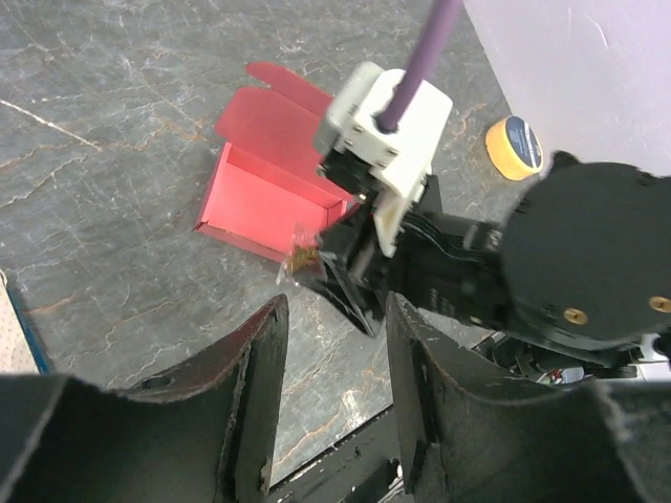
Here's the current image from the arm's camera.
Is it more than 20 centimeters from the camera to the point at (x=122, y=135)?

Yes.

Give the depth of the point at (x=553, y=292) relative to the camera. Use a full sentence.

The camera sees the point at (x=553, y=292) at a depth of 13.1 centimeters.

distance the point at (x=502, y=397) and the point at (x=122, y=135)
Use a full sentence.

The point at (x=122, y=135) lies at a distance from the point at (x=502, y=397) of about 35.2 centimeters.

